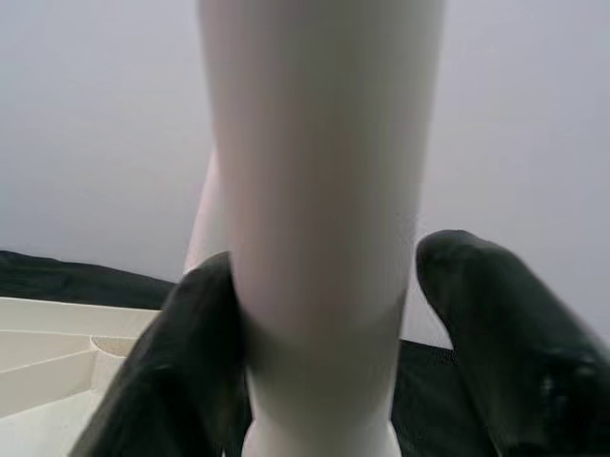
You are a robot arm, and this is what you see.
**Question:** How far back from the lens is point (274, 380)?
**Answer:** Approximately 8 cm.

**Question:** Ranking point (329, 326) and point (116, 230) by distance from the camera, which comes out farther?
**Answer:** Point (116, 230), it's more distant.

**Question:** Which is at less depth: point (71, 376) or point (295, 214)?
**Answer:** Point (295, 214) is the nearer one.

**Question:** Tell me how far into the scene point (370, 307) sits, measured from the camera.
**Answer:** Roughly 7 cm from the viewpoint.

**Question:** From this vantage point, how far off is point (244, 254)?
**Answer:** About 7 cm.

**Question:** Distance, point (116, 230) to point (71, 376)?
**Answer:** I get 27 cm.

